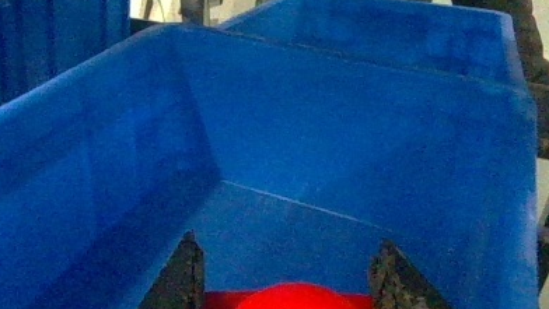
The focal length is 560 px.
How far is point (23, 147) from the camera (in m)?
0.38
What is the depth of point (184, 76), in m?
0.55
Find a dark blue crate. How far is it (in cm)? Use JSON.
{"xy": [426, 44], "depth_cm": 87.3}
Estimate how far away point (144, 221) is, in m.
0.52
